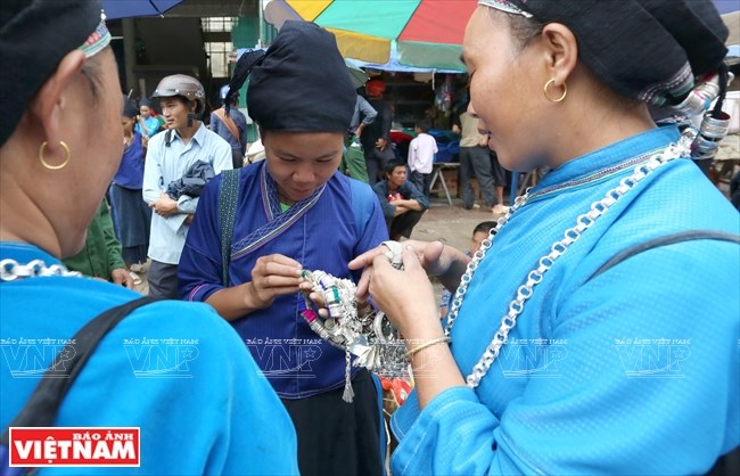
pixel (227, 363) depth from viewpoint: 36.3 in
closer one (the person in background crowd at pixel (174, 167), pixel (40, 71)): Pixel (40, 71)
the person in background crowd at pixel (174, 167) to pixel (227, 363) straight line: 94.1 in
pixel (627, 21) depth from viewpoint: 40.3 in
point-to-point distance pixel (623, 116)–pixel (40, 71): 31.4 in
